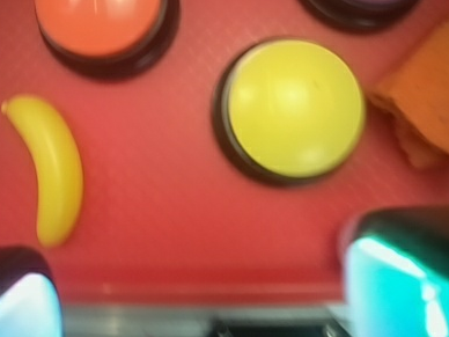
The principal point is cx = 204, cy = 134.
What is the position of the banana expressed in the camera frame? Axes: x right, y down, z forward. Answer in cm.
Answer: (-9.1, -0.3, 21.2)
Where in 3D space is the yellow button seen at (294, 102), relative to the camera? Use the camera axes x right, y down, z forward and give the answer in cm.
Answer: (4.6, -1.6, 19.7)
